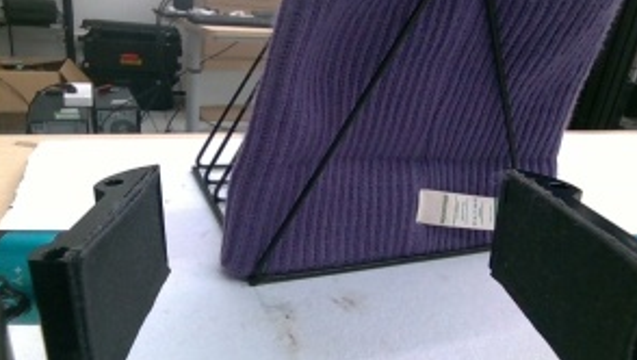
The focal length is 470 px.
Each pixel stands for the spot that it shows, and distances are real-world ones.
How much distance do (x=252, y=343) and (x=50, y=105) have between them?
153.1cm

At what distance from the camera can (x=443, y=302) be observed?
0.831 feet

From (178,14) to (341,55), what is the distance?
1.557 metres

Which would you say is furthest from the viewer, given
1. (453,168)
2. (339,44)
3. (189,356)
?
(453,168)

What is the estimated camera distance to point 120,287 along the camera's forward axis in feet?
0.257

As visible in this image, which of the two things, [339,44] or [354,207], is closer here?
[339,44]

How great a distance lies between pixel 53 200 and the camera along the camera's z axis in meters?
0.305

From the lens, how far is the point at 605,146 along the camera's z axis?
1.990ft

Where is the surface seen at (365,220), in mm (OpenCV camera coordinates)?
(26, 23, 269)

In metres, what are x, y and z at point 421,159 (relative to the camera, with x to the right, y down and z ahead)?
(0.060, -0.012, 0.283)

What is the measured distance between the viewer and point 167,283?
0.781 ft

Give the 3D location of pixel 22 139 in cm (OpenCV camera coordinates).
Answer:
(-28.8, -3.9, 43.5)

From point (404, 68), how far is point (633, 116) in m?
4.146

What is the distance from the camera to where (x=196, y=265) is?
0.840 ft

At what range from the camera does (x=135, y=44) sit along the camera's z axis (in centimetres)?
255.8

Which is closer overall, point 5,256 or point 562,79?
point 5,256

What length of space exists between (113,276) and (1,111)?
2.561 m

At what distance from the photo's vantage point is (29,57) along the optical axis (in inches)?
104.11

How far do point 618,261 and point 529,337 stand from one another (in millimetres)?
185

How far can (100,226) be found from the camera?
0.073m

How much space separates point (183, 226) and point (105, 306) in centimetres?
22.7

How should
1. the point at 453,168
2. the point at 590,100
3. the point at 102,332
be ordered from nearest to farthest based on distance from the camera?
1. the point at 102,332
2. the point at 453,168
3. the point at 590,100

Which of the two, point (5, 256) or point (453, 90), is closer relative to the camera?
point (5, 256)
